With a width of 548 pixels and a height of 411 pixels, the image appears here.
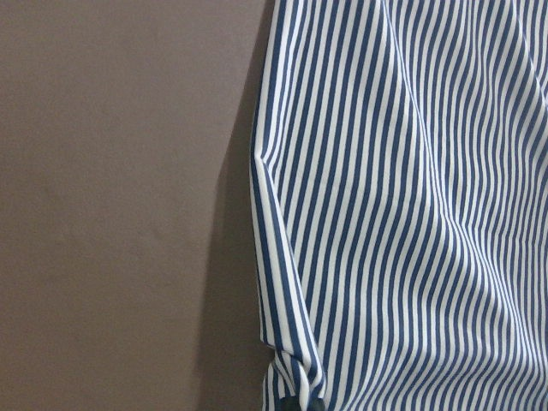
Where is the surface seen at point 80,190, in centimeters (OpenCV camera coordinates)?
(-7.8, -0.7, 15.9)

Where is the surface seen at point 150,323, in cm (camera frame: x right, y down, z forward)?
(-5.2, 4.8, 16.6)

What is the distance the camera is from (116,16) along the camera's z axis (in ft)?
0.548

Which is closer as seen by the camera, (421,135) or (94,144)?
(94,144)

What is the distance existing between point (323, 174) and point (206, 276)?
75 millimetres

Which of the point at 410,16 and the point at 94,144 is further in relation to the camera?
the point at 410,16

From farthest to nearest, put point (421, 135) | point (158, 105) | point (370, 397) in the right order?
1. point (421, 135)
2. point (370, 397)
3. point (158, 105)

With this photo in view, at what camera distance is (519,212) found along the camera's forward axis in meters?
0.246

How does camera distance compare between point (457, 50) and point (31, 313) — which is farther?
point (457, 50)

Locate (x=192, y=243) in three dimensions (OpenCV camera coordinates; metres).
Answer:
(-0.036, 0.016, 0.174)

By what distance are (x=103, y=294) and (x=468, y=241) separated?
18.9 cm

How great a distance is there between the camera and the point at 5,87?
0.151 m

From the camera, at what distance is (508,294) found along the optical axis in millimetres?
231

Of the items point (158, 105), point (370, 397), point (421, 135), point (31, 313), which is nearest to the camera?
point (31, 313)

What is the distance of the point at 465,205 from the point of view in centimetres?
23.2

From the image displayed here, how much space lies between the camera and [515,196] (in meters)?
0.245

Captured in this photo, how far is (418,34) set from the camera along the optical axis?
0.227 m

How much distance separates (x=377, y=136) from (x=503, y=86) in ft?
0.338

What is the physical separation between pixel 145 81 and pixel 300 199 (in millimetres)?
88

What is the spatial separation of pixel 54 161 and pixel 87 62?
43 millimetres

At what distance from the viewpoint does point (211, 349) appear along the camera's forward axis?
0.574 ft

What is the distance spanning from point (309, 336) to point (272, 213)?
0.052m

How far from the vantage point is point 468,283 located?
21.7 cm
